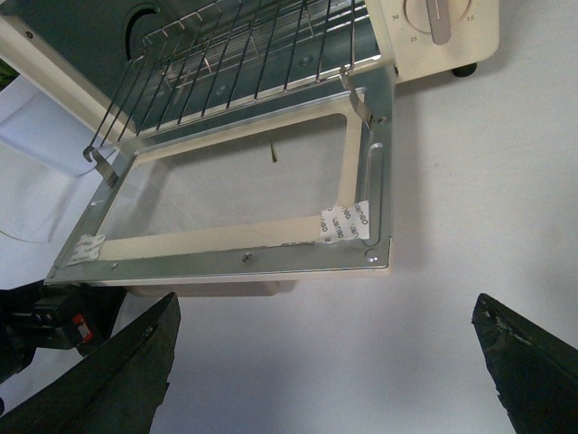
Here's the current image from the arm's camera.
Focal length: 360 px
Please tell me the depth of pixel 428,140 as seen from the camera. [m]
0.262m.
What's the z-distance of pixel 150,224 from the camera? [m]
0.359m.
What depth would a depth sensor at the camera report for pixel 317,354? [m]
0.218m.
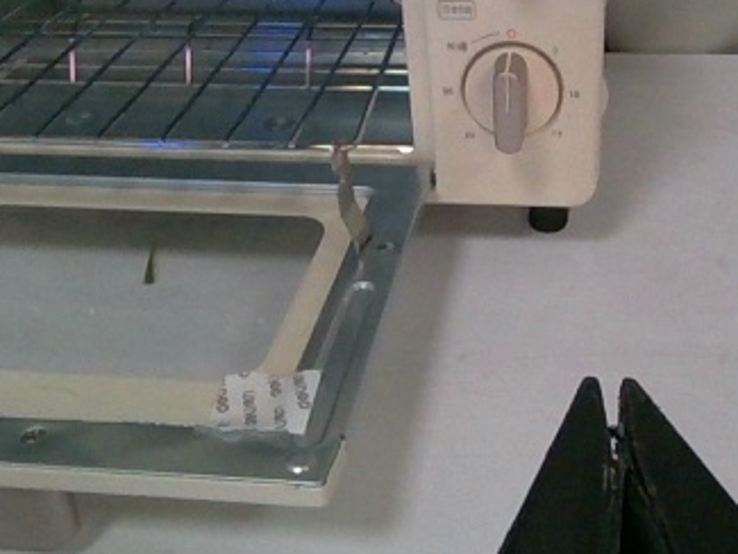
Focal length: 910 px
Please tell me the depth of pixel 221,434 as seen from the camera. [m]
0.259m.
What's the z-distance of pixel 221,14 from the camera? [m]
0.517m.
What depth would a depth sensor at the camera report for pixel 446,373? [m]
0.330m.
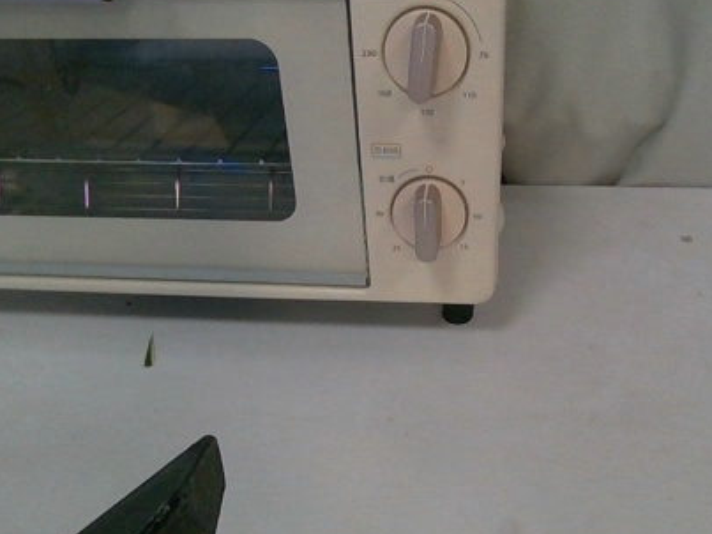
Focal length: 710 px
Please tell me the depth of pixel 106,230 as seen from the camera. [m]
0.379m.
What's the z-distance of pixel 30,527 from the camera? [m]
0.292m.
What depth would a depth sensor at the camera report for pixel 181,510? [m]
0.085m.
